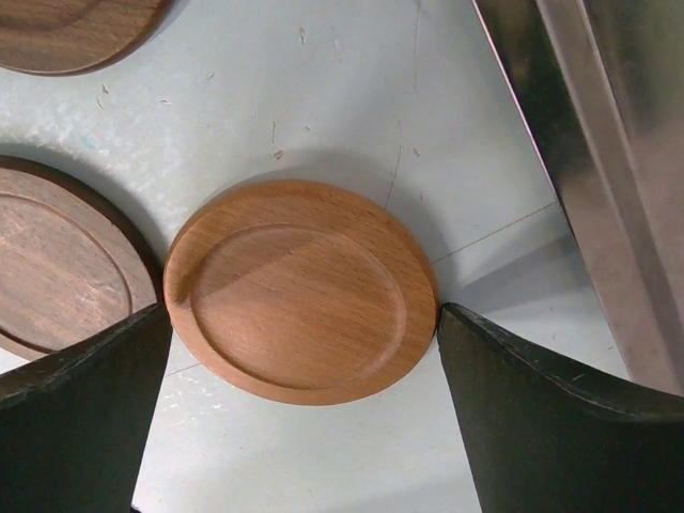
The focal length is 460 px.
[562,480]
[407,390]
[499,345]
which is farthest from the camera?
[407,390]

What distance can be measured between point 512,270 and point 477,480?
6.1 centimetres

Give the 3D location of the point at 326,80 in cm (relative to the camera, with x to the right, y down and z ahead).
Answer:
(-0.4, -4.5, 11.6)

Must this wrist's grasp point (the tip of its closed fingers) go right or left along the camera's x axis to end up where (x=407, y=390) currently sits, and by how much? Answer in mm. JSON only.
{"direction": "right", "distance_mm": 38}

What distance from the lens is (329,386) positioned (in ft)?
0.551

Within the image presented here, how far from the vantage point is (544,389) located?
0.086 metres

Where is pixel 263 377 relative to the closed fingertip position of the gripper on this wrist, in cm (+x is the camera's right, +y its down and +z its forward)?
(-1.6, 2.7, 1.9)

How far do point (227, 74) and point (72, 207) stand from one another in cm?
6.6

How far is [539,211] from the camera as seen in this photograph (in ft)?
0.435

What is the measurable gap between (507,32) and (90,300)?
0.493 feet

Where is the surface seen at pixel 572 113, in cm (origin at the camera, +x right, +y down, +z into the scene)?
(5.2, -3.2, 10.8)

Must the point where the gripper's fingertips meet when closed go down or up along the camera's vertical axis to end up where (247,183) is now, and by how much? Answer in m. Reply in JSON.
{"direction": "up", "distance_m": 0.039}

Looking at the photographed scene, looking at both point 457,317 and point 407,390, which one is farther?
point 407,390

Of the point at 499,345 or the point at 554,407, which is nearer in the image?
the point at 554,407

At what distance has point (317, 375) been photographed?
0.165 m

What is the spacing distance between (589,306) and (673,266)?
0.024 m

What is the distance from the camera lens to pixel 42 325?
6.48 inches

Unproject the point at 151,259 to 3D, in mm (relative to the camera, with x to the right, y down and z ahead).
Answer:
(-64, 1, 149)

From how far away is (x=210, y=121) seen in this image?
12.4cm

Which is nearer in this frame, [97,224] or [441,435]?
[97,224]

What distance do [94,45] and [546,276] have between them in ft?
0.461

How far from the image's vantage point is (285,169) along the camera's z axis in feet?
0.428

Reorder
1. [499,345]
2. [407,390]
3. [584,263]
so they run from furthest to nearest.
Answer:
1. [407,390]
2. [584,263]
3. [499,345]

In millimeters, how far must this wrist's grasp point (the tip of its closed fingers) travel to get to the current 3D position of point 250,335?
22

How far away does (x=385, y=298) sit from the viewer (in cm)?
14.5

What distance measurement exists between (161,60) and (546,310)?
5.33 inches

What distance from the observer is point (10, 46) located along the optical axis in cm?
10.9
